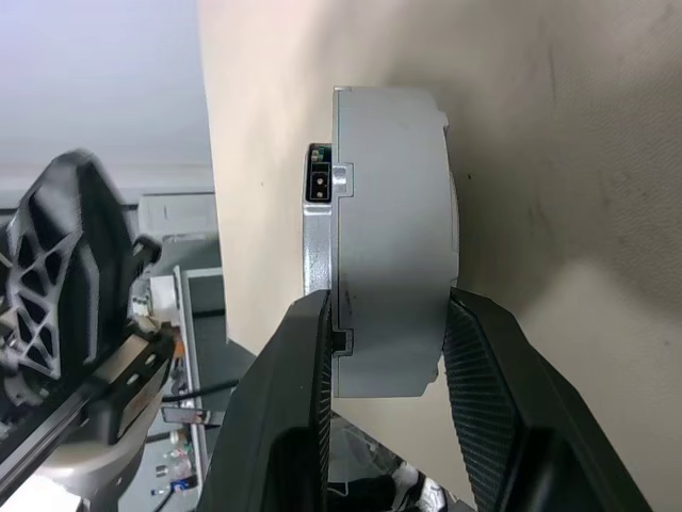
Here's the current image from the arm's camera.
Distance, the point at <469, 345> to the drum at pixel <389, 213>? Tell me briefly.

Best guess: 1.2 in.

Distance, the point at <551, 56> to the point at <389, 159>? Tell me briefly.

Best guess: 2.0 in.

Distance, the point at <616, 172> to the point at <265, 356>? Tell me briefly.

Best guess: 3.3 in.

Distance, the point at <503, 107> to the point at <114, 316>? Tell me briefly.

Best guess: 5.0 in.

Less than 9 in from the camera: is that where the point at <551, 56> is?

yes

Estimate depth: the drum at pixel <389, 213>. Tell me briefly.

About 3.4 in from the camera.

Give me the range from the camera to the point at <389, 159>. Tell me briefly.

Approximately 3.6 in.

